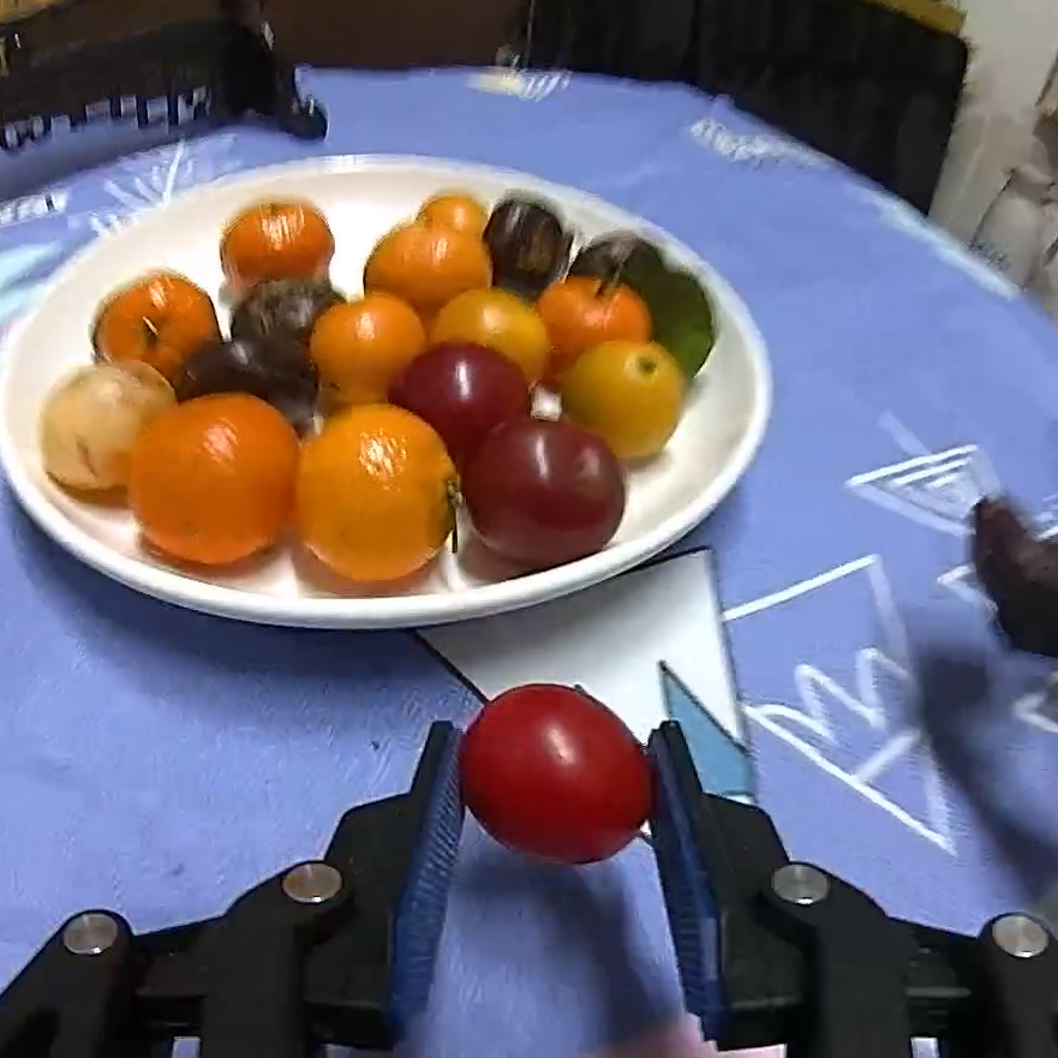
How far would I have to move to get from the smooth red round fruit located at x=553, y=772 to the wrinkled dark fruit located at x=526, y=241 in a straight line?
Options: 0.55 metres | 0.22 metres | 0.34 metres
=> 0.22 metres
camera to the smooth red round fruit located at x=553, y=772 distance pls
Options: 0.06 metres | 0.18 metres | 0.11 metres | 0.29 metres
=> 0.11 metres
How far should the jaws open to grab the smooth red round fruit located at x=553, y=772?
Options: 0.03 metres | 0.02 metres
=> 0.03 metres
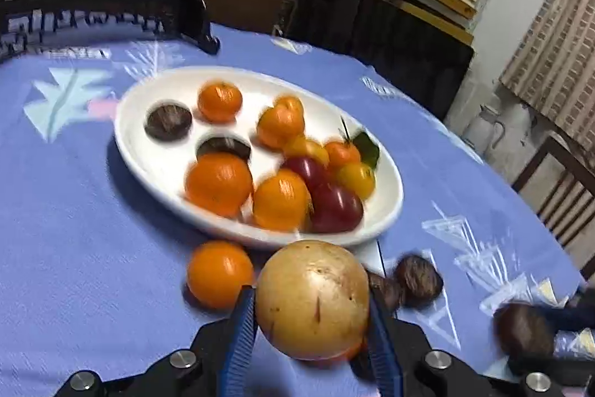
How far would I have to move to get from the tan round fruit located at x=312, y=292 to the white plate located at x=161, y=165 in a straight line?
Options: 0.19 metres | 0.59 metres | 0.41 metres | 0.28 metres
=> 0.19 metres
camera to the dark brown fruit located at x=167, y=122 distance pls
Options: 0.14 metres | 0.26 metres | 0.04 metres | 0.07 metres
=> 0.26 metres
How far should the jaws open to grab the tan round fruit located at x=312, y=292?
Options: 0.13 metres | 0.02 metres | 0.07 metres | 0.04 metres
=> 0.04 metres
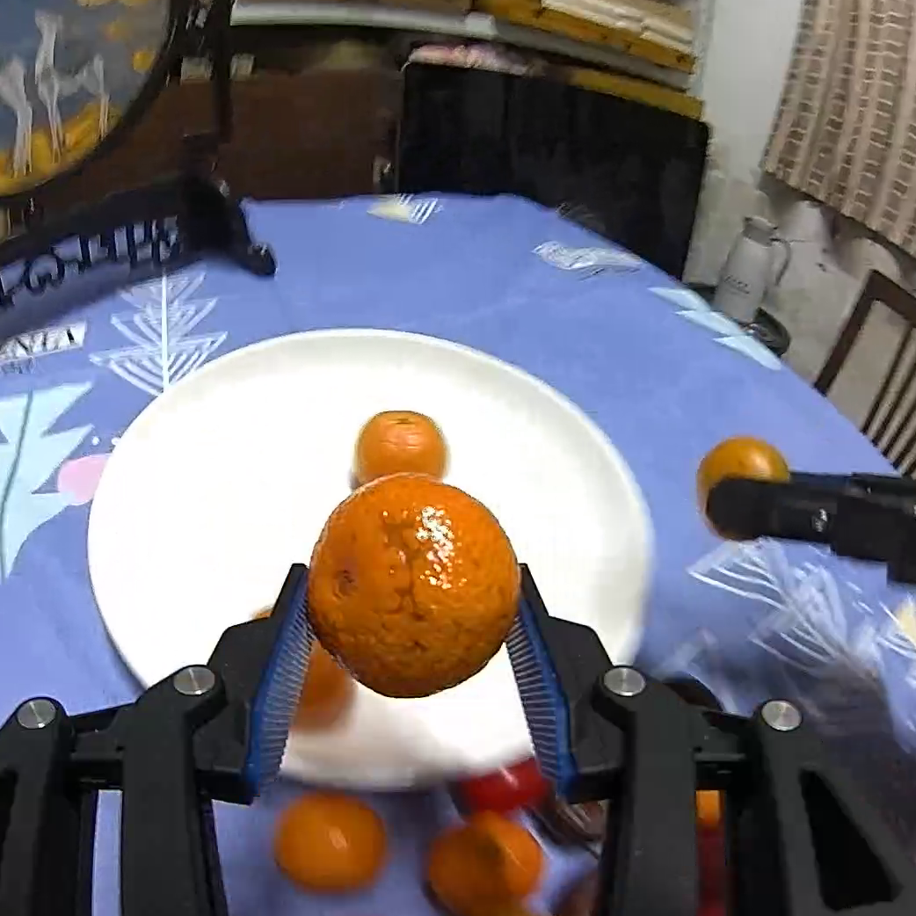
How far would I have to move to get from the white plate located at x=221, y=483 to the mandarin located at x=412, y=579 in a straight line?
Options: 0.10 metres | 0.20 metres
=> 0.20 metres
camera to the white plate distance pls
Options: 0.26 metres | 0.17 metres | 0.67 metres | 0.42 metres
=> 0.26 metres
How far should the jaws open to grab the mandarin located at x=412, y=579?
Options: 0.04 metres | 0.02 metres | 0.03 metres
=> 0.04 metres
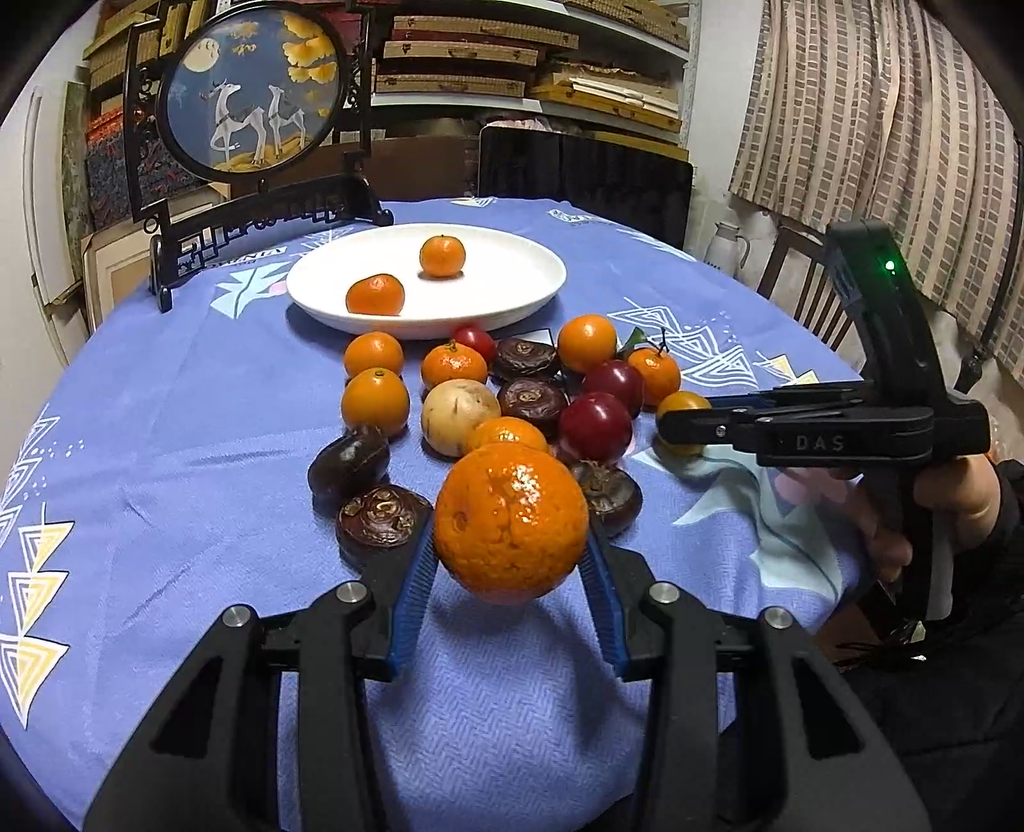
How far would I have to move to get from the white plate located at x=510, y=276 to the mandarin located at x=510, y=515 in a straight line?
Options: 0.21 metres | 0.34 metres
=> 0.34 metres
camera to the mandarin located at x=510, y=515 distance pls
Options: 0.09 metres | 0.17 metres
=> 0.09 metres
